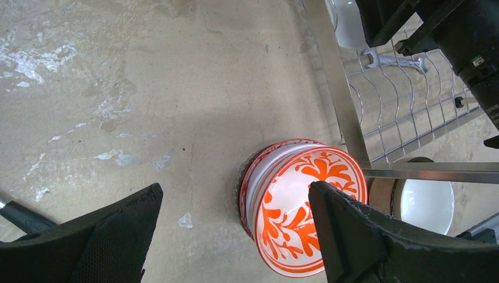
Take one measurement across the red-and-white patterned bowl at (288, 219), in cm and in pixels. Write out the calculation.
Actual size ≈ 11.1 cm
Edge pixels: (266, 263), (340, 150)
Size in pixels = sqrt((340 - 266)^2 + (263 - 150)^2) = 135 px
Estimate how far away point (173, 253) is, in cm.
27.0
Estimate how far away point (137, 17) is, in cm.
26.4
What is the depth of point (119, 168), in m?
0.251
